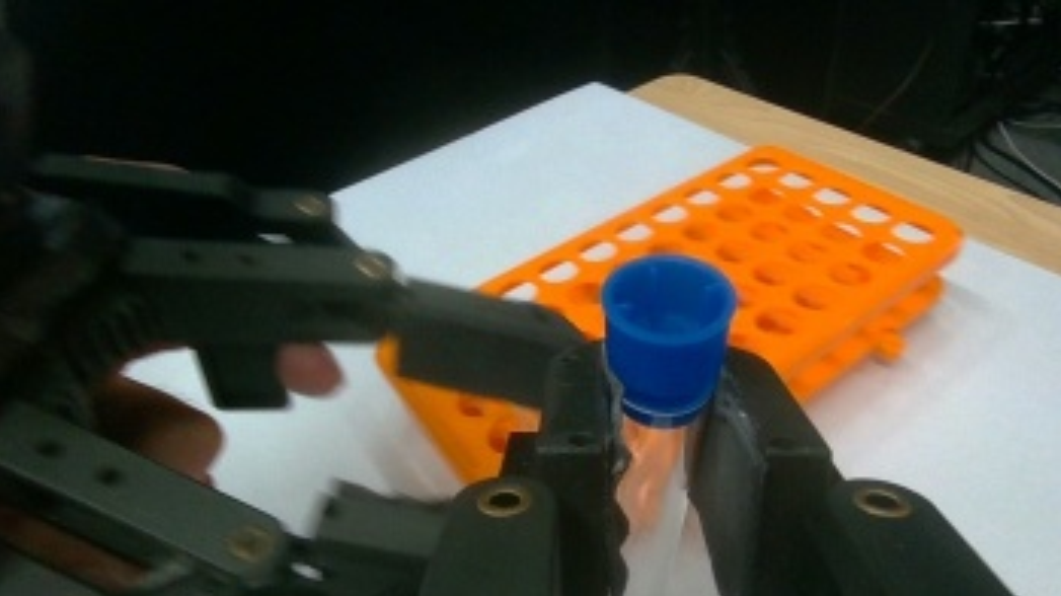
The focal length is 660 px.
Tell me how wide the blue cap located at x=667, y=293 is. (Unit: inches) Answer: Around 0.5in across.
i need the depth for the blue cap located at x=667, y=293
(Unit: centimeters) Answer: 7.5cm.
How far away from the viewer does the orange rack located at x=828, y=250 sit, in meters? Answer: Close to 0.294m.
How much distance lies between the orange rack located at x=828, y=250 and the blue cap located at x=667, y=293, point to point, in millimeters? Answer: approx 243mm
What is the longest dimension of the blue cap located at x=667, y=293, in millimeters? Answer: 19mm, roughly.
